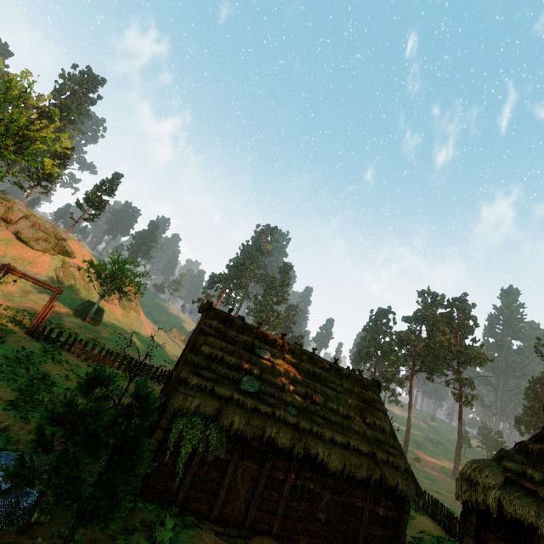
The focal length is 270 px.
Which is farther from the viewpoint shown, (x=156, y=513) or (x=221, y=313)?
(x=221, y=313)

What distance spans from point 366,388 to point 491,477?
7.97 meters

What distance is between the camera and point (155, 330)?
6072 cm

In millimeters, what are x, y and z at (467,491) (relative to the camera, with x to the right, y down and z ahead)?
(6886, 7756, 9602)

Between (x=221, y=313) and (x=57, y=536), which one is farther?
(x=221, y=313)

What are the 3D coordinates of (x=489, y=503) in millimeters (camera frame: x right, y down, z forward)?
(7105, 7578, 8898)

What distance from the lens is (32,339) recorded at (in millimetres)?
18531

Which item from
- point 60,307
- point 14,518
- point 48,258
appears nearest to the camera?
point 14,518

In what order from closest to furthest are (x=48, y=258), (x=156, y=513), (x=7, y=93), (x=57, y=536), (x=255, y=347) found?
1. (x=57, y=536)
2. (x=156, y=513)
3. (x=255, y=347)
4. (x=7, y=93)
5. (x=48, y=258)

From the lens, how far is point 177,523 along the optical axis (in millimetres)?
8578

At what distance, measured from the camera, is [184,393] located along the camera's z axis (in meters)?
10.7

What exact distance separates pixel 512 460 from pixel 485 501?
1893 millimetres

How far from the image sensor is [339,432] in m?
13.0

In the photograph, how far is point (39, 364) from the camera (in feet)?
55.9

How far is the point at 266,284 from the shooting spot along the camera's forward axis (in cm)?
7200

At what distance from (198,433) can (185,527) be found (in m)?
2.69

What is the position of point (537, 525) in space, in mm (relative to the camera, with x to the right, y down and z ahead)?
(7622, 7280, 7805)

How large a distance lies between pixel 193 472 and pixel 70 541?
5815 millimetres

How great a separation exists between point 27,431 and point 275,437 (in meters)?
10.0

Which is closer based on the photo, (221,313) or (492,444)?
(221,313)

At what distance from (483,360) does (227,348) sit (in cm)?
5954

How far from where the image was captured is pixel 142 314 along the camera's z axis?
60344mm

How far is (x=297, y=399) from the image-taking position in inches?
523
